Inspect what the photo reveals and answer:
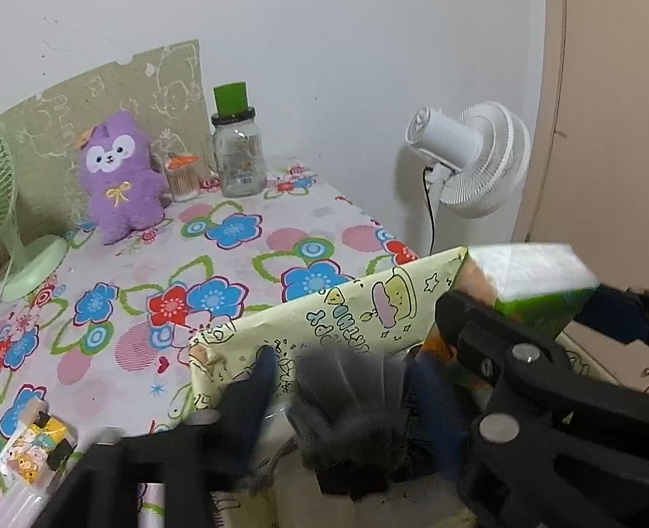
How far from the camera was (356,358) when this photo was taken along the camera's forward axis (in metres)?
0.108

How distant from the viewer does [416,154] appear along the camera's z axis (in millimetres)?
851

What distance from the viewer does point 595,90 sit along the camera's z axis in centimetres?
66.4

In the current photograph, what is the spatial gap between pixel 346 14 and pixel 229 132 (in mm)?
384

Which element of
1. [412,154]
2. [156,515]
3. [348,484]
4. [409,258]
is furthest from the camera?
[412,154]

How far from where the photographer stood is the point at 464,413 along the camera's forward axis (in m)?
0.069

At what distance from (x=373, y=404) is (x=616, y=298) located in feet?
0.320

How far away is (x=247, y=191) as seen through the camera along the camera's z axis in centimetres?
54.3

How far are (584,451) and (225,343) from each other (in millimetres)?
179

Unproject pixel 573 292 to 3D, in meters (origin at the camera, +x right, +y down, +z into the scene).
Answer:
(0.085, 0.010, 0.091)

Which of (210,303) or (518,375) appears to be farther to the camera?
(210,303)

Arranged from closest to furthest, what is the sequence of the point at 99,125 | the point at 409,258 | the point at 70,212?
1. the point at 409,258
2. the point at 99,125
3. the point at 70,212

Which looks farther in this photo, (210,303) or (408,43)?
(408,43)

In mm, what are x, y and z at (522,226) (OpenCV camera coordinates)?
(793, -156, 1167)

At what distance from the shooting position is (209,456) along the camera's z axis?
0.209 ft

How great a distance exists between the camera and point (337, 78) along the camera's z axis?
2.116 ft

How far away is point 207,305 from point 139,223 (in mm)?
247

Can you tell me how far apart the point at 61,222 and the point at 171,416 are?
54.5 centimetres

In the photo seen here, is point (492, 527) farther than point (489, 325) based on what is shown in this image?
No

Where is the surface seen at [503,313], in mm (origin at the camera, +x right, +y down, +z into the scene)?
(55, 15, 91)

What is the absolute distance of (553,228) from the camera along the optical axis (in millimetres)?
1024

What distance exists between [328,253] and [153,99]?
1.480 ft

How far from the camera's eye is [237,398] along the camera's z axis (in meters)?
0.085
